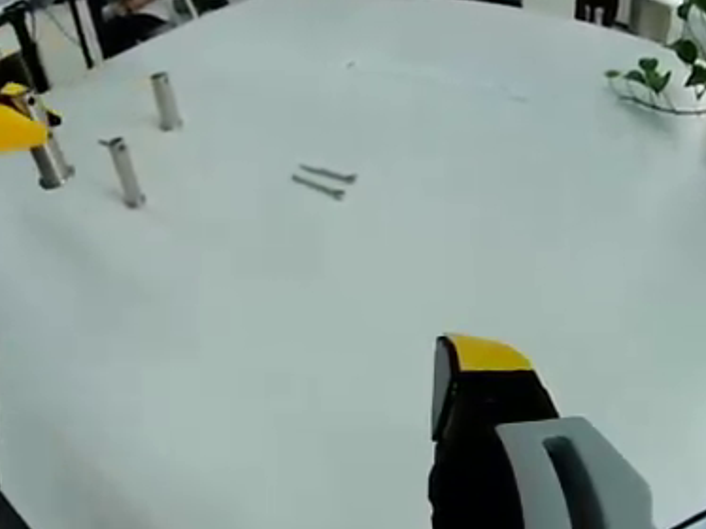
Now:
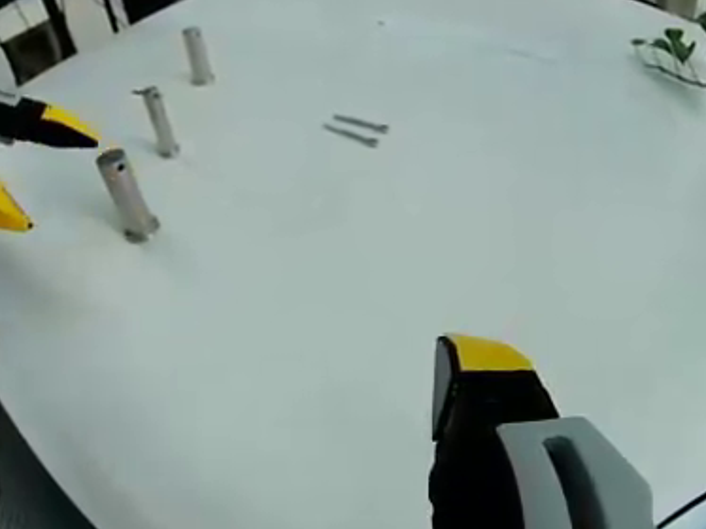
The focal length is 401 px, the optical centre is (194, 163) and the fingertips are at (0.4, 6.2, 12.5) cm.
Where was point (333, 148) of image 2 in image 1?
[301, 199]
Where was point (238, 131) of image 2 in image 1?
[205, 180]
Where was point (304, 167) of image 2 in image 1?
[271, 219]
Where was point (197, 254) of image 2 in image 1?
[167, 298]
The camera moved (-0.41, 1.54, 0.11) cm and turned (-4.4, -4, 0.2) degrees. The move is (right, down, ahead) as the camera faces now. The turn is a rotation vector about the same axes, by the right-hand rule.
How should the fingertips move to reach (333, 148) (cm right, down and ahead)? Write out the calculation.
Match in image 1: (301, 199)
Lens distortion: too large to triangulate
Estimated depth ≈ 30.1 cm
Right of the camera ≈ 10.9 cm
Down from the camera ≈ -1.2 cm
Offset = (right, down, depth) - fingertips = (10.9, -1.2, 30.1) - (0.4, 6.2, 12.5) = (10.5, -7.4, 17.6) cm
Between the fingers? no
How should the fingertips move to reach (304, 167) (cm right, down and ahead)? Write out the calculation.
Match in image 1: (271, 219)
Lens distortion: too large to triangulate
Estimated depth ≈ 29.3 cm
Right of the camera ≈ 8.3 cm
Down from the camera ≈ 0.2 cm
Offset = (right, down, depth) - fingertips = (8.3, 0.2, 29.3) - (0.4, 6.2, 12.5) = (7.9, -6.0, 16.8) cm
Between the fingers? no
